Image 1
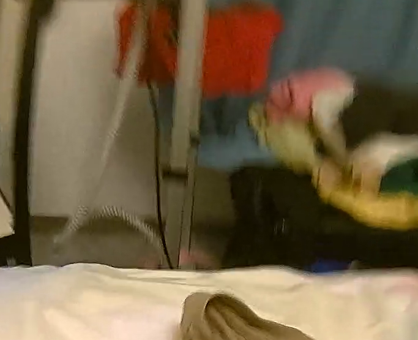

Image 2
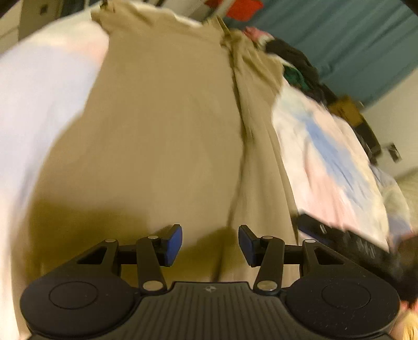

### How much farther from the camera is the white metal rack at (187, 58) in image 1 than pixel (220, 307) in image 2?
783 millimeters

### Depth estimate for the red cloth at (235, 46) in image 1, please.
approximately 973 millimeters

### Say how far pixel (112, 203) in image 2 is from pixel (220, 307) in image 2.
approximately 128 millimeters

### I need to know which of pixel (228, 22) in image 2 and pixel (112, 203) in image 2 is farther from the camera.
pixel (228, 22) in image 2

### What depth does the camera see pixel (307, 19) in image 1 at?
approximately 1221 millimeters

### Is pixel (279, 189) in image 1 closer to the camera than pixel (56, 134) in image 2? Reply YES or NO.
NO

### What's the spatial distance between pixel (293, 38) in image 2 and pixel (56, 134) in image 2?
approximately 1693 millimeters

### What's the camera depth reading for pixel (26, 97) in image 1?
approximately 881 millimeters

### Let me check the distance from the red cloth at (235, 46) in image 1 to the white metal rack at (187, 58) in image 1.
approximately 180 millimeters

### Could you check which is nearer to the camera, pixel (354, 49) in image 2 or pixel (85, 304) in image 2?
pixel (85, 304) in image 2

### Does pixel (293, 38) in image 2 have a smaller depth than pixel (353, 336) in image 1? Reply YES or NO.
NO

